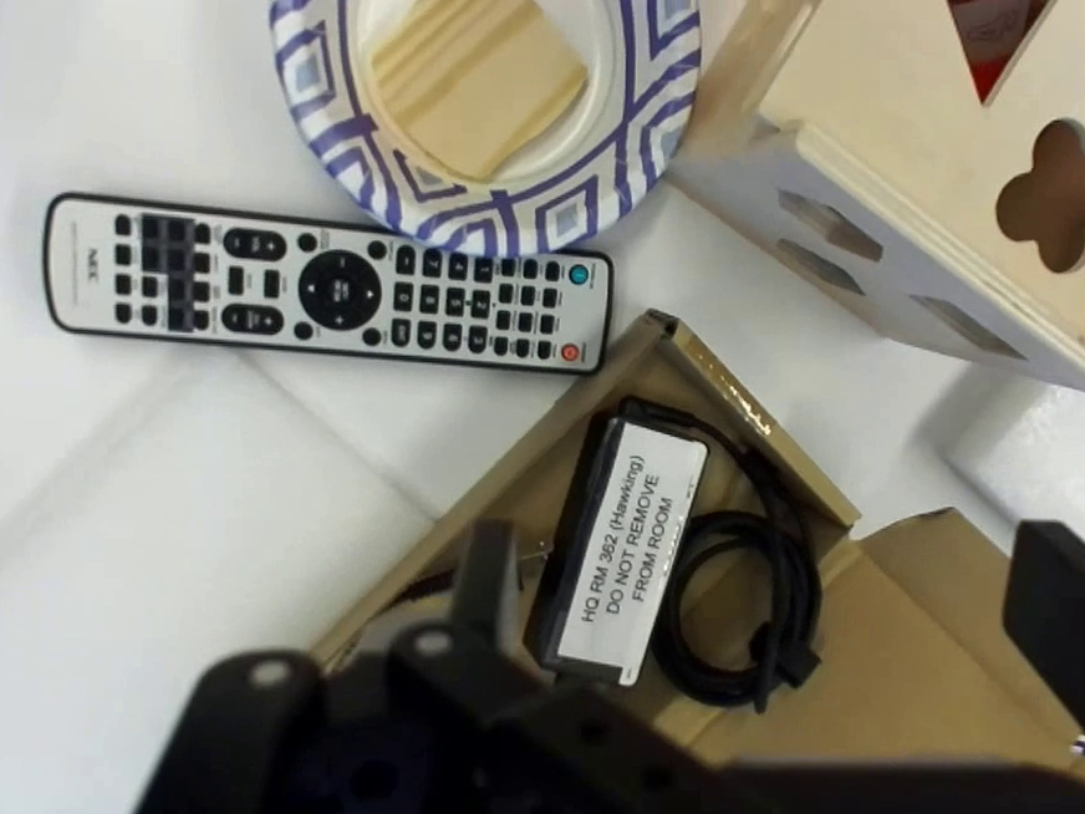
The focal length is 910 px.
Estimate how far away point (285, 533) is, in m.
0.39
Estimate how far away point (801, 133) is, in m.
0.27
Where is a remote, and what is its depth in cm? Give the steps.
Position in the image: (163, 271)
Edge pixels: (43, 259), (610, 319)
Span in the image = sqrt((610 - 43)**2 + (319 - 259)**2) = 570 px
Real span ~ 21.6 cm
Depth = focal length * real span / span in the image = 910 * 21.6 / 570 = 34.5 cm
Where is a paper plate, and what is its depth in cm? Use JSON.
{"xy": [584, 172], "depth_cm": 36.0}
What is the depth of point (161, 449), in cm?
37.1
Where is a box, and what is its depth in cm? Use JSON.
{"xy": [1009, 219], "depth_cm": 30.3}
